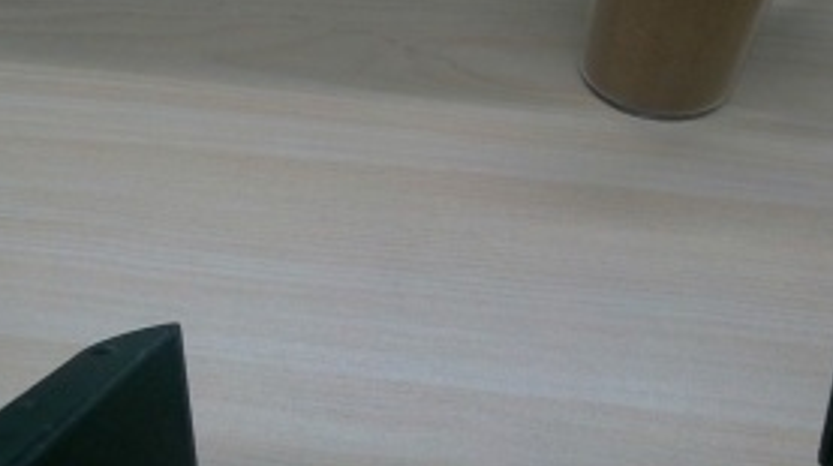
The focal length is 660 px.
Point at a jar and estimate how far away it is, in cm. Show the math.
Position in the image: (678, 19)
Edges: (592, 6), (752, 35)
Span in pixels = sqrt((752 - 592)**2 + (35 - 6)**2) = 163 px
Physical span ~ 5.6 cm
Depth = focal length * physical span / span in pixels = 660 * 5.6 / 163 = 22.7 cm
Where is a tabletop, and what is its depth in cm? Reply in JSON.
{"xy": [440, 314], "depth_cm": 18.9}
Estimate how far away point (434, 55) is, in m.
0.264
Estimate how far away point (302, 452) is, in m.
0.163
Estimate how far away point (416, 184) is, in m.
0.220
